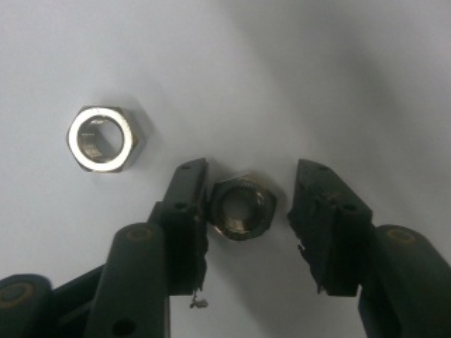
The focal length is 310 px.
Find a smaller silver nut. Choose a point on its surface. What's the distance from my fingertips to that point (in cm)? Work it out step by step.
Where the fingertips would meet: at (245, 186), depth ≈ 11.2 cm
Smaller silver nut: at (102, 157), depth ≈ 10.6 cm
Ahead = object depth - fingertip depth = 10.6 - 11.2 = -0.6 cm
Right of the fingertips ≈ -5.0 cm
Down from the fingertips ≈ -1.1 cm
Straight-line distance = √(ahead² + right² + down²) = √((-0.6)² + (-5.0)² + (-1.1)²) = 5.2 cm
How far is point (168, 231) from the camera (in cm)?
7.1
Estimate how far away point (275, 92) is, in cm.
10.8
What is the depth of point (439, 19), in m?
0.105
